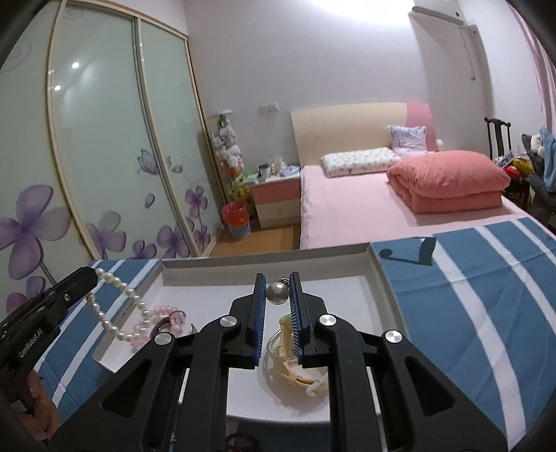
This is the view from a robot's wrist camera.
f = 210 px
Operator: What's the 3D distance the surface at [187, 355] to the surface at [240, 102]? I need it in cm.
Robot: Roughly 224.1 cm
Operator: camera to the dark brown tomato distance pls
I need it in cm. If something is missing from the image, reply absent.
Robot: absent
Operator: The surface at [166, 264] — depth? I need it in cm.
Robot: Roughly 32.2 cm
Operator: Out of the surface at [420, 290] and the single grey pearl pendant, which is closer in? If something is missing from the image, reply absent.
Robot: The single grey pearl pendant
